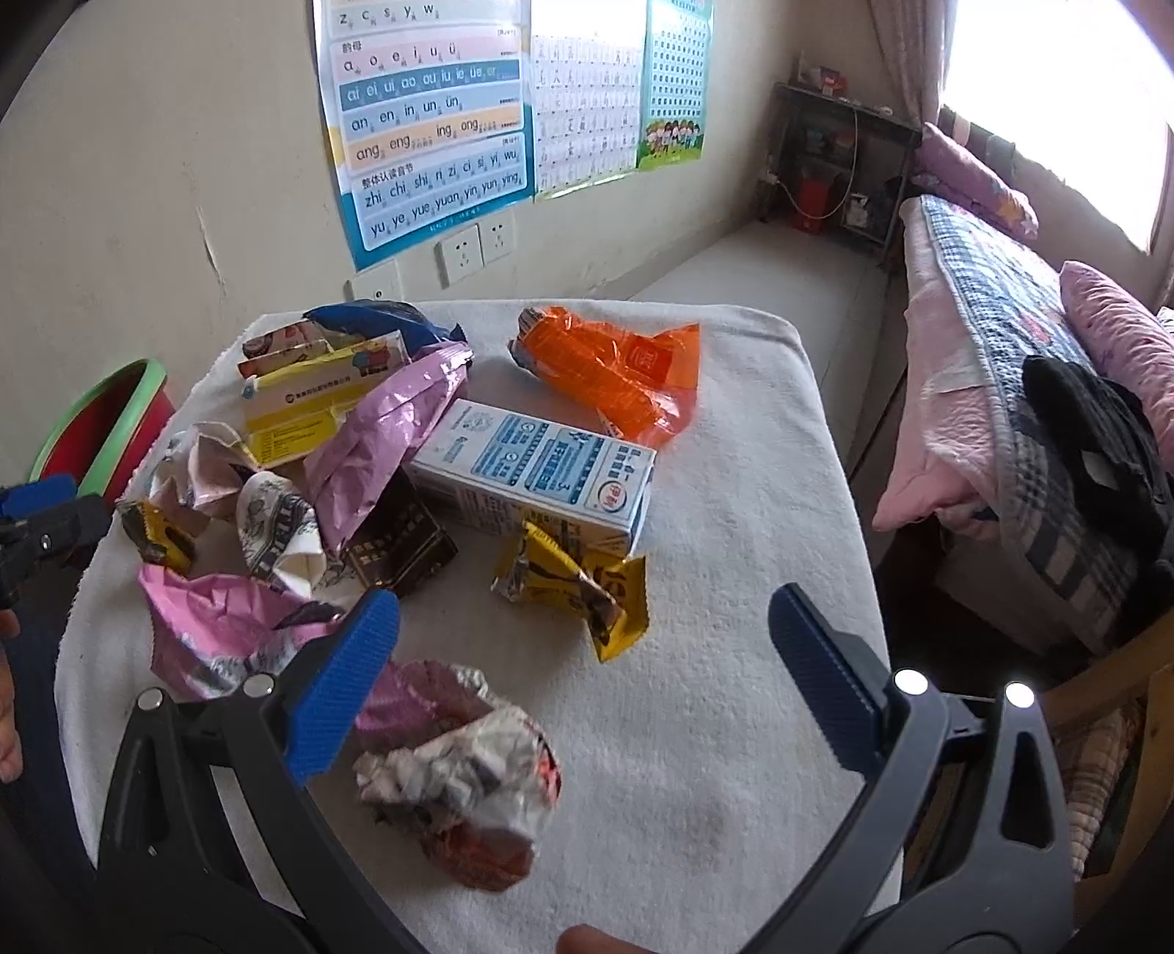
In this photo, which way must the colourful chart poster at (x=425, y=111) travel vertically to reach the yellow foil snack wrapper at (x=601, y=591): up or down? down
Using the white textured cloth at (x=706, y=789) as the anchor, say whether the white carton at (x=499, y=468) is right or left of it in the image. left
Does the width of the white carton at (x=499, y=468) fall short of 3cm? nope
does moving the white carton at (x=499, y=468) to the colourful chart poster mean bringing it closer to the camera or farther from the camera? farther
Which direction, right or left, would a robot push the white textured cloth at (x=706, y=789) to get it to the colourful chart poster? left
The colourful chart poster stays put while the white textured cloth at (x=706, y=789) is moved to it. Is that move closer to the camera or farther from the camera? farther
